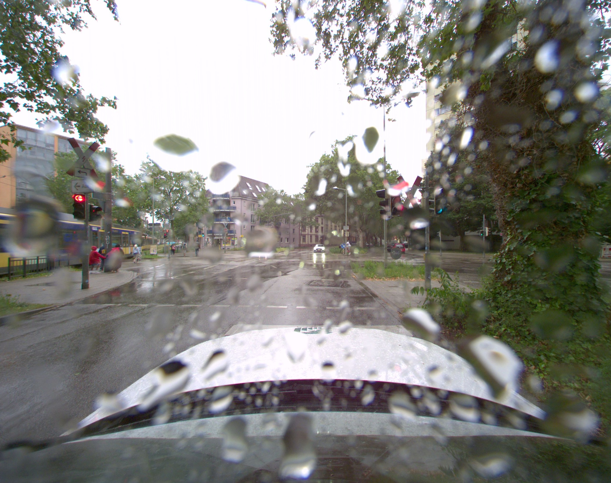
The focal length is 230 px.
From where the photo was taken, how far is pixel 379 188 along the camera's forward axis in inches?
284

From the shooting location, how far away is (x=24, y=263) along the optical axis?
36.8 feet

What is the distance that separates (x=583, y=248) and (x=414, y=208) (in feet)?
87.3

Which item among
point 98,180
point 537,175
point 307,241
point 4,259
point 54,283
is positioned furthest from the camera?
point 307,241

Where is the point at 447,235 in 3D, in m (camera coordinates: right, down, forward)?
(4.05, -0.12, 6.70)

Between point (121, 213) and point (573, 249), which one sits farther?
point (573, 249)

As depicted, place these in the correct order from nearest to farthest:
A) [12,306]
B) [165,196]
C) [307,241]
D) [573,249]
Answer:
[12,306]
[573,249]
[165,196]
[307,241]

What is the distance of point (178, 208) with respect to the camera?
38.6 metres

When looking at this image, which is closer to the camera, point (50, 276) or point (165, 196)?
point (50, 276)

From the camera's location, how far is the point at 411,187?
23.1ft

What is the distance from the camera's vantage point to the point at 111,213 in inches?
319

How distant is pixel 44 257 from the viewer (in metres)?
12.4

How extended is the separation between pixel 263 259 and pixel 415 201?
82.6 feet

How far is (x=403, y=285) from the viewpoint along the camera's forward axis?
295 inches

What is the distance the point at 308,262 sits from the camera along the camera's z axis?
1571 cm

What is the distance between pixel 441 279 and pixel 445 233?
10.4 ft

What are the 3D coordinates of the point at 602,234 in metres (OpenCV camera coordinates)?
(39.94, -0.81, 31.15)

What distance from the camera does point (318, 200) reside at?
1343 inches

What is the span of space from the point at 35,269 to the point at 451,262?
18.8 m

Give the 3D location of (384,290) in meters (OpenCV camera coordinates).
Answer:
(2.29, 1.52, 6.96)

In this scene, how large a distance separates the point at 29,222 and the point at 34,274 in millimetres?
2628

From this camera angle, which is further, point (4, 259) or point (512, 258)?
point (512, 258)

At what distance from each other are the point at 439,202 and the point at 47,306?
1060 cm
